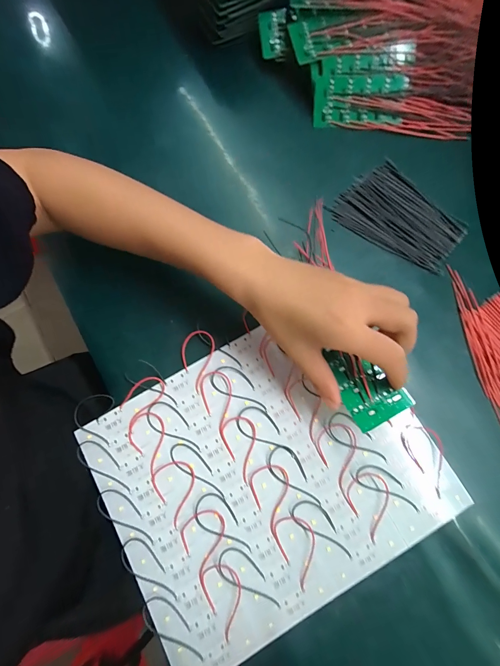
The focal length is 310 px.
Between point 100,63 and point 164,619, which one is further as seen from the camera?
point 100,63

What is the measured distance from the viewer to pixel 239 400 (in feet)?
0.97

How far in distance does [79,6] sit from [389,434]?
2.273 feet

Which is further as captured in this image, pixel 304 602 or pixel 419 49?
pixel 419 49

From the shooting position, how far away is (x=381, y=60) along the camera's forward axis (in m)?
0.34

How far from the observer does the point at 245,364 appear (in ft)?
1.00

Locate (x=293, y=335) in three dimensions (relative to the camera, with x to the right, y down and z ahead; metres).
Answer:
(0.031, 0.002, 0.222)

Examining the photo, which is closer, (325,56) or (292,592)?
(292,592)

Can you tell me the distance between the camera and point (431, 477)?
27.6 centimetres

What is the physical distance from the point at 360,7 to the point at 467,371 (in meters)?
0.39

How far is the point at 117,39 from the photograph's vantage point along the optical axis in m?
0.49

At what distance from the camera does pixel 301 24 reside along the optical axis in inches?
13.26

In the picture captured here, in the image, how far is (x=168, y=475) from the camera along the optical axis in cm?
28.0

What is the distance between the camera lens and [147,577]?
0.855 ft

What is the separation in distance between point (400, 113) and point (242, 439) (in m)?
0.39

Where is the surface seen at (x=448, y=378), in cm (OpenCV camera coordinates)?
(19.2, 4.4, 30.3)

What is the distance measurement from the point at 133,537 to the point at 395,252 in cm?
36.5

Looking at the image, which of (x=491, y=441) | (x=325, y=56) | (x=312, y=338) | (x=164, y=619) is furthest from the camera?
(x=325, y=56)

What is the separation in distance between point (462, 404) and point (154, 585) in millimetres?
316

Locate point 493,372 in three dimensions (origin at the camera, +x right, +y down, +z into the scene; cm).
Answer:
(22.9, 3.7, 29.5)

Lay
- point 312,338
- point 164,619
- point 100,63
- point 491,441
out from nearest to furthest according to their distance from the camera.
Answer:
point 312,338 < point 164,619 < point 491,441 < point 100,63

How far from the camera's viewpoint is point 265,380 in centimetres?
30.0

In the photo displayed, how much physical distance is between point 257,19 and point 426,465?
1.675 feet
